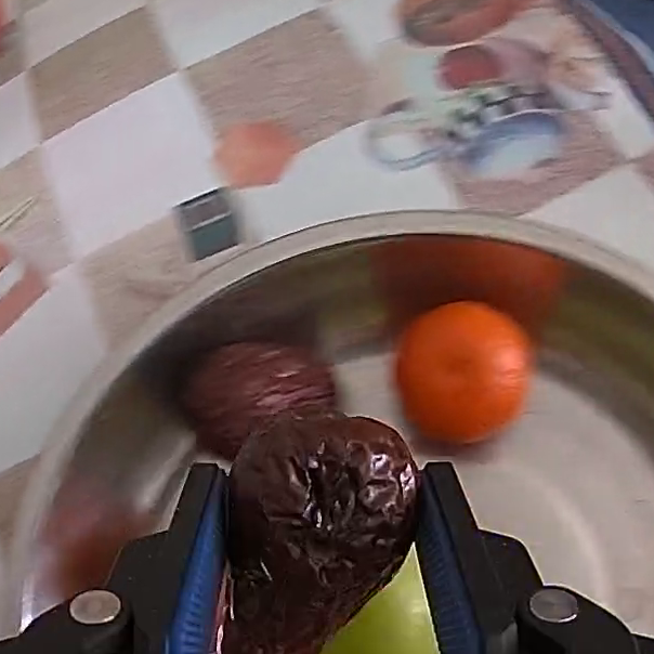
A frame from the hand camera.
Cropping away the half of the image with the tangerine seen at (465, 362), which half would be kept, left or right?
left
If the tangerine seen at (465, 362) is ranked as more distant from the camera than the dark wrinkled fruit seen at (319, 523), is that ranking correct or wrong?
correct
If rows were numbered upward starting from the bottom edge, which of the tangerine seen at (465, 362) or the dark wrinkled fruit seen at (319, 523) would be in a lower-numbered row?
the dark wrinkled fruit
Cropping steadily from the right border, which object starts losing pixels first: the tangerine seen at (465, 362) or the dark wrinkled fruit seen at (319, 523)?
the tangerine
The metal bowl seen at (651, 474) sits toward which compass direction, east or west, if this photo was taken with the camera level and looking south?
west
